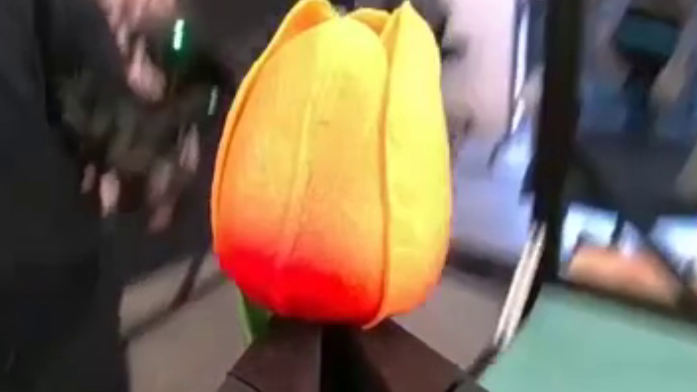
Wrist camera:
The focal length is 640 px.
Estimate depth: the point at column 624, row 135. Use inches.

92.0 in

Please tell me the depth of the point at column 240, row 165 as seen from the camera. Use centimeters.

9.6 cm

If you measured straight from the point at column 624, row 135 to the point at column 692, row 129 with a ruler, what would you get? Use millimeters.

201 mm

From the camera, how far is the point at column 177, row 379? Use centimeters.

211.0 cm

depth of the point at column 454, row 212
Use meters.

3.140 m

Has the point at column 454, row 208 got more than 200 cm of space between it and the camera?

yes

